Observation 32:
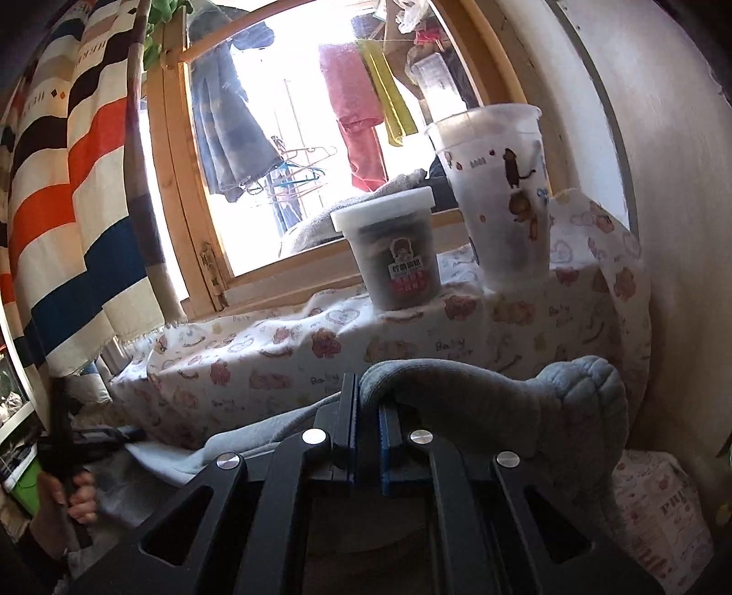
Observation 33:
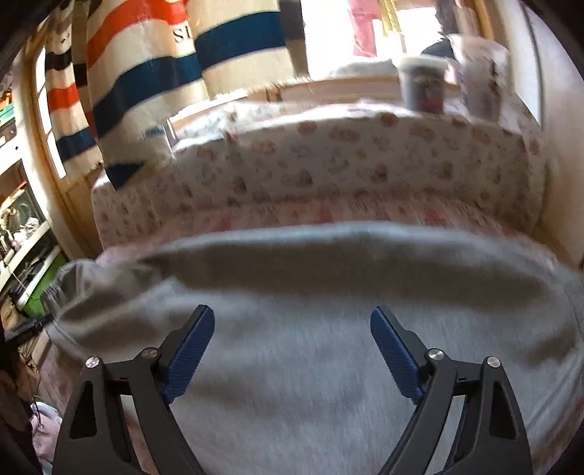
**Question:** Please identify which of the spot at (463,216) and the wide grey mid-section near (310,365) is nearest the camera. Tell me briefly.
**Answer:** The wide grey mid-section near (310,365) is nearer.

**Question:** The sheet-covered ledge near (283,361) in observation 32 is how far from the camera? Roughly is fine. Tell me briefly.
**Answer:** Approximately 27 centimetres.

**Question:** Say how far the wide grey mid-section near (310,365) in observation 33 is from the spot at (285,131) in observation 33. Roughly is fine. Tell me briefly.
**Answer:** roughly 32 centimetres

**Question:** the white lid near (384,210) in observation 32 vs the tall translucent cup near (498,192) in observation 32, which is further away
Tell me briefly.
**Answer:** The white lid is farther.

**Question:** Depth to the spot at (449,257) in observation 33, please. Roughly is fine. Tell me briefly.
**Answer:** That's 16 centimetres.

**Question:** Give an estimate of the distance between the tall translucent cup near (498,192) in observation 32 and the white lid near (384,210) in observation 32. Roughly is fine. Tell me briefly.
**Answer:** 10 centimetres or so.

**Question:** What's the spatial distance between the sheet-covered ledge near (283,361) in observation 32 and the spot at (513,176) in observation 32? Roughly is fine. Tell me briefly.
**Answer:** It's about 27 centimetres.

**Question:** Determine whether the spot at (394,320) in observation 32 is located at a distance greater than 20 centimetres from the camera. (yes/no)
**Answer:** Yes.

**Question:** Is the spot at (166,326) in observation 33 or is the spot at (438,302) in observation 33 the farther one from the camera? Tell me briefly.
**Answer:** The spot at (166,326) in observation 33 is deeper.

